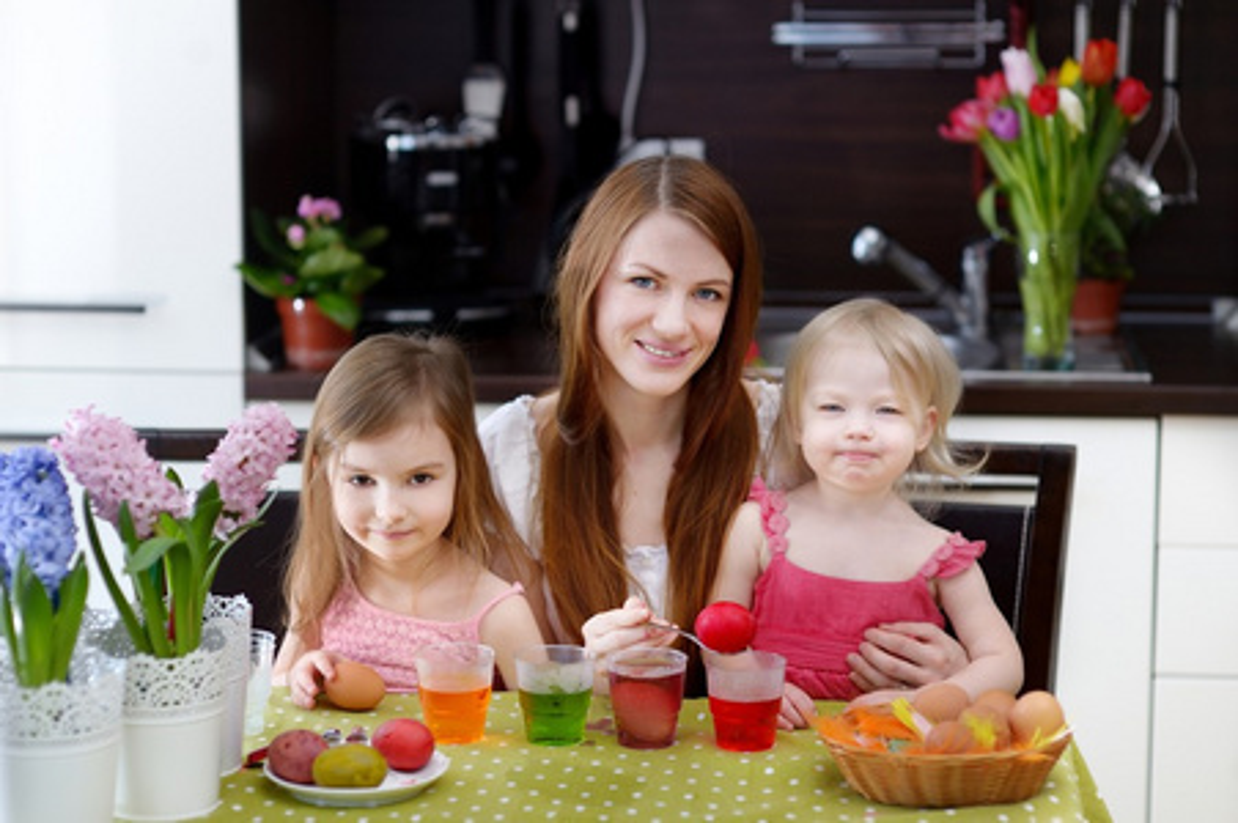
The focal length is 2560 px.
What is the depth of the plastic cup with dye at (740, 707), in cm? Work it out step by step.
Edges: (746, 650), (746, 752)
Actual size: about 8.6 cm
Size in pixels = 752 - 650 = 102 px
Distance = focal length * actual size / size in pixels = 2560 * 8.6 / 102 = 215.8 cm
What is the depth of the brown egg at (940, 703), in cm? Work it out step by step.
Edges: (918, 689), (957, 720)
Actual size: about 4.2 cm
Size in pixels = sqrt((957 - 918)^2 + (720 - 689)^2) = 50 px
Distance = focal length * actual size / size in pixels = 2560 * 4.2 / 50 = 215.0 cm
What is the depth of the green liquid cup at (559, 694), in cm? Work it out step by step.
Edges: (555, 644), (555, 745)
Actual size: about 8.6 cm
Size in pixels = 745 - 644 = 101 px
Distance = focal length * actual size / size in pixels = 2560 * 8.6 / 101 = 218.0 cm
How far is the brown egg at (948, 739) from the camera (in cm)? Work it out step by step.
Edges: (927, 737), (972, 737)
Actual size: about 3.6 cm
Size in pixels = 972 - 927 = 45 px
Distance = focal length * actual size / size in pixels = 2560 * 3.6 / 45 = 204.8 cm
